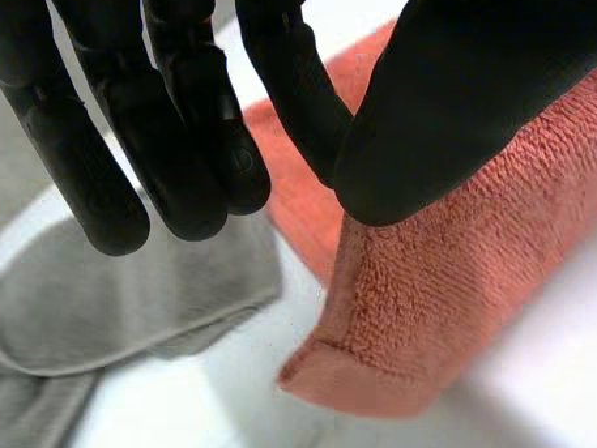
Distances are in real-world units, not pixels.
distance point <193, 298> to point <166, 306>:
1.8 cm
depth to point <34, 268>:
34.0 cm
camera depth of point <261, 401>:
24.3 cm
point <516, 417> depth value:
18.3 cm
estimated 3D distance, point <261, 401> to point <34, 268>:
20.0 cm
